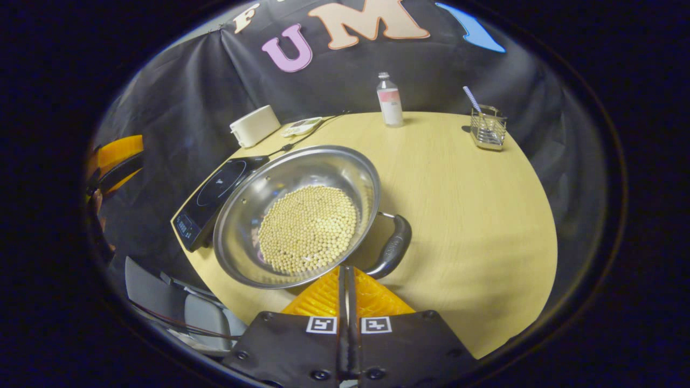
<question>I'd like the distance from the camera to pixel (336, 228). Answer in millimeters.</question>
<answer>255 mm</answer>
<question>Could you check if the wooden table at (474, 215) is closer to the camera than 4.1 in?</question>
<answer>no</answer>
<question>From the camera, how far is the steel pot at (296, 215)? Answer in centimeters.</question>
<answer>29.3 cm</answer>
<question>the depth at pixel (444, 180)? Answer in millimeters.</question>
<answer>272 mm</answer>
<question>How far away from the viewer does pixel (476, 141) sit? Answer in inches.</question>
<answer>11.7 in</answer>
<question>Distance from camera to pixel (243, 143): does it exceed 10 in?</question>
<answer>yes</answer>
